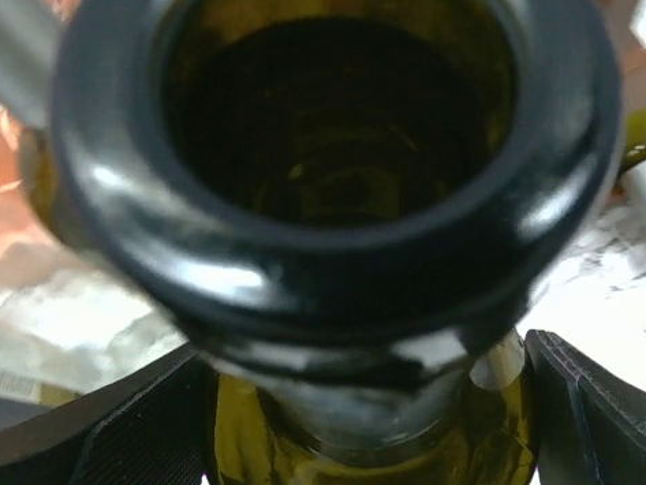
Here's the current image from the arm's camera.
Prompt: Depth comparison between the spot at pixel 133,451 and the spot at pixel 251,82: which is farther?
a. the spot at pixel 133,451
b. the spot at pixel 251,82
Response: a

Prompt: Range to the spot at pixel 530,150?
a. 71 mm
b. 47 mm
c. 32 mm
d. 21 mm
Response: b

Prompt: For this image, determine the depth of the spot at pixel 235,101.
a. 42 mm
b. 124 mm
c. 72 mm
d. 211 mm
Response: c

Prompt: Distance of the spot at pixel 552,28 from the lens?
a. 97 mm
b. 50 mm
Response: b

Prompt: How far does the spot at pixel 262,62 lie from the point of view of this shot?
a. 71 mm
b. 38 mm
Response: a

Prompt: I'm wondering how far the spot at pixel 251,82 is from the spot at pixel 262,62.
Response: 3 mm

Prompt: Say the depth of the spot at pixel 592,411.
a. 175 mm
b. 90 mm
c. 340 mm
Response: b

